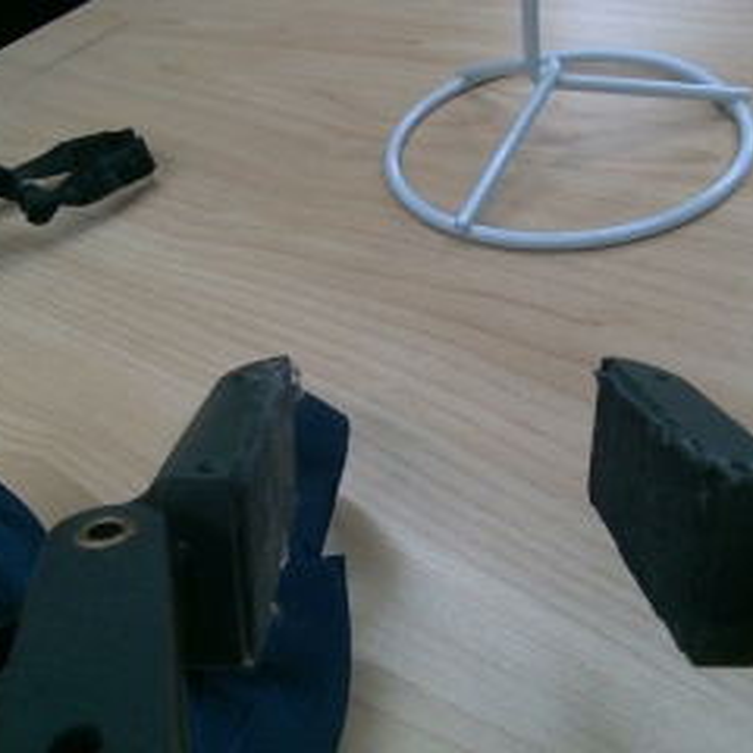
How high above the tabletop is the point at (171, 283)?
It's 0.0 inches up.

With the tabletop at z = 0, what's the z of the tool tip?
I'd estimate 2.3 inches.

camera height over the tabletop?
The camera is at 5.8 inches.

